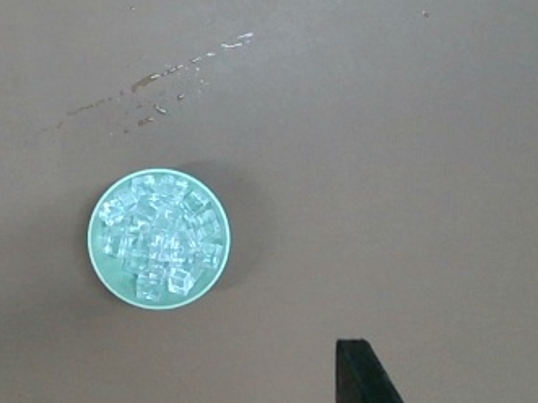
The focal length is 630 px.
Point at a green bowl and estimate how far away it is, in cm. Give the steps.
Location: (111, 272)
Opposite edges: (159, 169), (159, 309)
Span in the image = 309 - 169 = 140 px
Actual span: about 13.4 cm
Distance from the camera = focal length * actual span / span in the image = 630 * 13.4 / 140 = 60.3 cm
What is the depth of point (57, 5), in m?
0.64
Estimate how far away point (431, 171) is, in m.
0.65
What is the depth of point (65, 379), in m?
0.65
